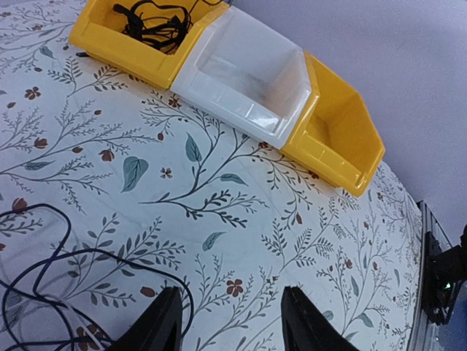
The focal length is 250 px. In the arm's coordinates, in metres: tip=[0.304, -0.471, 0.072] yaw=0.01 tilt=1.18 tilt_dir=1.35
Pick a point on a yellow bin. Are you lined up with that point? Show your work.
Yellow bin: pixel (96, 33)
Going straight down, the gripper lands at: (181, 311)
Offset right in the image ≈ -0.132 m
Offset up in the image ≈ 0.202 m
Image right, in the arm's axes = (cos(yaw), sin(yaw)) = (cos(0.01), sin(0.01)) = (1.000, 0.010)
Image up, in the arm's axes = (-sin(yaw), cos(yaw)) = (-0.010, 1.000)
Move = offset right × image right + offset up × image up = -0.132 × (1.000, 0.010) + 0.202 × (-0.010, 1.000) = (-0.134, 0.201) m
Target = tip + move = (0.304, -0.471) + (-0.134, 0.201) = (0.170, -0.270) m
Length of the move = √((-0.134)² + 0.201²) = 0.242 m
Lined up (within 0.02 m)? 0.242 ≥ 0.02, so no
